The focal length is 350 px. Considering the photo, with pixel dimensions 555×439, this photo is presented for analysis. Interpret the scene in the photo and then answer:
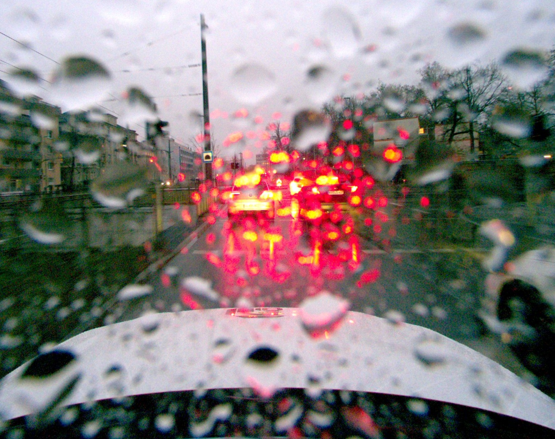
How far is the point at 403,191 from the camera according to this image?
34.1m

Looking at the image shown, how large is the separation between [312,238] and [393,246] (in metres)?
4.30

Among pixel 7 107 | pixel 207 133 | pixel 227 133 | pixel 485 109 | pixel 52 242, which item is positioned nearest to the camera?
pixel 52 242

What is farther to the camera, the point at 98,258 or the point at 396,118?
the point at 396,118

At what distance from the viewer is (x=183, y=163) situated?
56.9 feet

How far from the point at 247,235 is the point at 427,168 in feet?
89.3

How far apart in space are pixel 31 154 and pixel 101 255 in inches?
2327

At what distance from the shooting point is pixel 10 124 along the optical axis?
48958mm

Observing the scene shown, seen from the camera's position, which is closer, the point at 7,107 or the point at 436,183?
the point at 436,183

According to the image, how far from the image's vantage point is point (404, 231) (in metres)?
9.66

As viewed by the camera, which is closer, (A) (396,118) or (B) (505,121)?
(A) (396,118)

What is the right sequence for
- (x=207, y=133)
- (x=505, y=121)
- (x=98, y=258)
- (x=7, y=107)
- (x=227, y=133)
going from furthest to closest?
(x=505, y=121) → (x=7, y=107) → (x=207, y=133) → (x=227, y=133) → (x=98, y=258)

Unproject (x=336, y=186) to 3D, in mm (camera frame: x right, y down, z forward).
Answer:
(1876, -1077, 11489)

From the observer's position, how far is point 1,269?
5.59 metres

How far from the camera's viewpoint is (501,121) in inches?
2321

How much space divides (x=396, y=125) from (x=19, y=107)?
58.3m

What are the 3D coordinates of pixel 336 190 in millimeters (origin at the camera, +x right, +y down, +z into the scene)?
(1870, -966, 11491)

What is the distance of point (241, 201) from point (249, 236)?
47.6 inches

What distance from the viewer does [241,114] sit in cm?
1735

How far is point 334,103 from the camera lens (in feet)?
221

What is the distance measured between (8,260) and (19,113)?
5991 cm

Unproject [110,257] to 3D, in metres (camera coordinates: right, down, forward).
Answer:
(-3.06, 0.68, 6.31)

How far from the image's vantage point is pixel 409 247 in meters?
7.85
